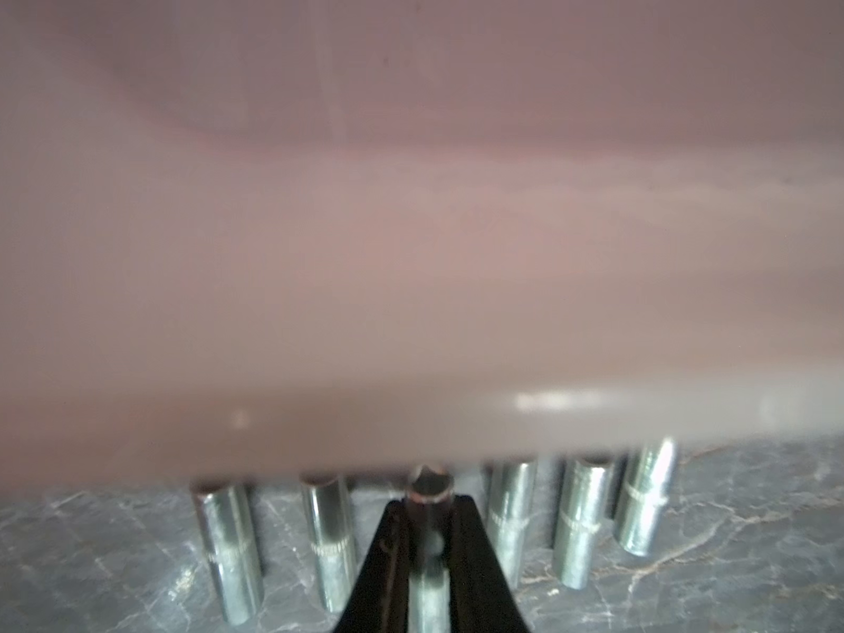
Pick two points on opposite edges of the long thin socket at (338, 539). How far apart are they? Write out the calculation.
Actual size ~ 1.2 cm
Endpoints: (311, 545), (354, 537)
Size in the image = sqrt((354 - 311)**2 + (545 - 537)**2) = 44 px
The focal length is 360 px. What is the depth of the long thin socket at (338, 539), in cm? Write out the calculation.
Distance from the camera = focal length * actual size / size in the image = 360 * 1.2 / 44 = 9.8 cm
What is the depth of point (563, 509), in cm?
10.8
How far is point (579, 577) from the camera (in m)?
0.11
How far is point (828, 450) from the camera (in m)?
0.12
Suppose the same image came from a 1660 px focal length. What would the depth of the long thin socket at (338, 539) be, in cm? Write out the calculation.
Distance from the camera = focal length * actual size / size in the image = 1660 * 1.2 / 44 = 45.3 cm
